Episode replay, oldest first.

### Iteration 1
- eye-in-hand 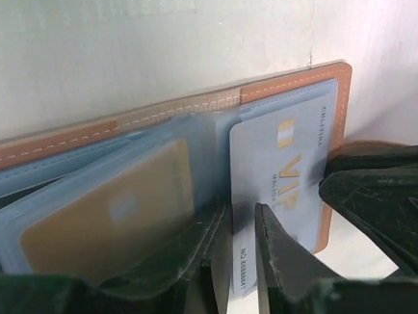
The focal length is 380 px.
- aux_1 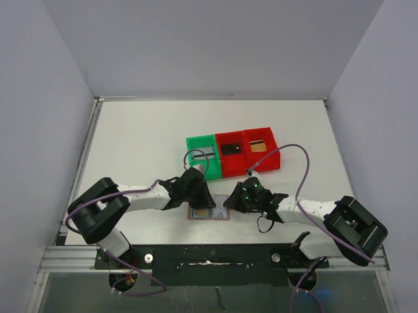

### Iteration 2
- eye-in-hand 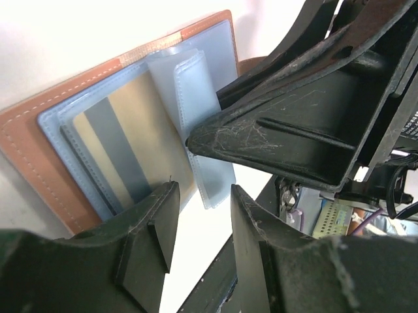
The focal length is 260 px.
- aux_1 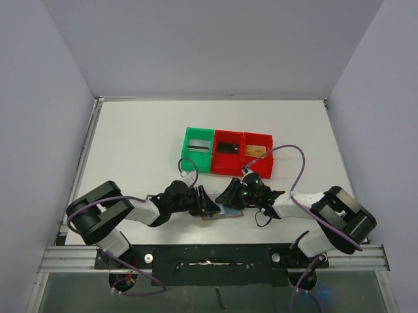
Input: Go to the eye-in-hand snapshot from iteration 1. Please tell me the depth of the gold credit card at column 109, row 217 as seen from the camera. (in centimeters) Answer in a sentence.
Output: The camera depth at the gold credit card at column 109, row 217 is 11.5 centimetres.
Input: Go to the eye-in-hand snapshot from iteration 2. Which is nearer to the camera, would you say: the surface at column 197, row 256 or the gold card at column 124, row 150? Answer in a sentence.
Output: For the surface at column 197, row 256 versus the gold card at column 124, row 150, closer to the camera is the gold card at column 124, row 150.
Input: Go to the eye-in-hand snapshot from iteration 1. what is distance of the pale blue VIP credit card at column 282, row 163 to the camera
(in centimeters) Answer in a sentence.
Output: The camera depth at the pale blue VIP credit card at column 282, row 163 is 14.7 centimetres.
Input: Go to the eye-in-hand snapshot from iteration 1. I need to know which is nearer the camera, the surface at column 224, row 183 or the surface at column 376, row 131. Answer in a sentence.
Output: Out of the surface at column 224, row 183 and the surface at column 376, row 131, closest to the camera is the surface at column 224, row 183.
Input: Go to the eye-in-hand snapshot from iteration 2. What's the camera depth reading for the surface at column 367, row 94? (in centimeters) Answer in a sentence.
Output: The surface at column 367, row 94 sits 12.0 centimetres from the camera.
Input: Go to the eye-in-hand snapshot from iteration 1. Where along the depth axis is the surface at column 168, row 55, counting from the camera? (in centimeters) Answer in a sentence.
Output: The surface at column 168, row 55 has a depth from the camera of 11.4 centimetres.
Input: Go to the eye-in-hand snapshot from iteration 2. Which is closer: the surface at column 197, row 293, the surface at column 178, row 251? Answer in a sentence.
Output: Checking the surface at column 197, row 293 against the surface at column 178, row 251, the one with less depth is the surface at column 178, row 251.
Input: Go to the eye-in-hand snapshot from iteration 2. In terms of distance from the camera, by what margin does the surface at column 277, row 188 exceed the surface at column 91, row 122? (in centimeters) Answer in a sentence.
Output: The depth offset of the surface at column 277, row 188 relative to the surface at column 91, row 122 is 24.9 centimetres.
